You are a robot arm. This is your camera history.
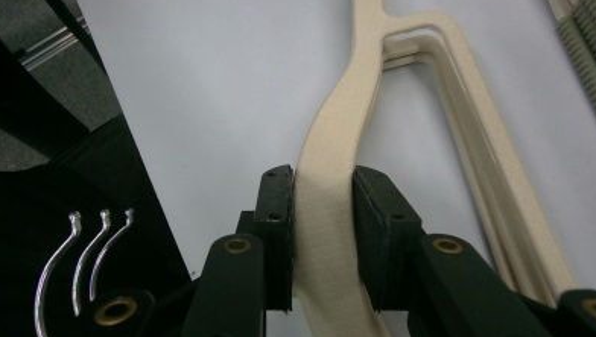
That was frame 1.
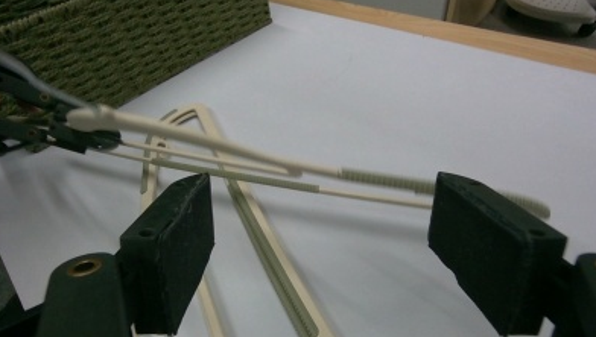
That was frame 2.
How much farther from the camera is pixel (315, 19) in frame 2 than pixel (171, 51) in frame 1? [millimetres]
356 millimetres
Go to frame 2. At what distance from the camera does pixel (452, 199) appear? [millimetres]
approx. 91 millimetres
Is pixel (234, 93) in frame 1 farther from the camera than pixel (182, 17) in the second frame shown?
no
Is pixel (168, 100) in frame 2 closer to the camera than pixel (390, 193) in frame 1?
no
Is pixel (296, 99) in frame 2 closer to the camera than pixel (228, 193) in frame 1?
no
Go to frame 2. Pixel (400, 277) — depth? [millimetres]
approx. 215 millimetres
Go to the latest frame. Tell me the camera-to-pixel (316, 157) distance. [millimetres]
approx. 302 millimetres
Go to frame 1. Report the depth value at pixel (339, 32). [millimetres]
approx. 142 millimetres
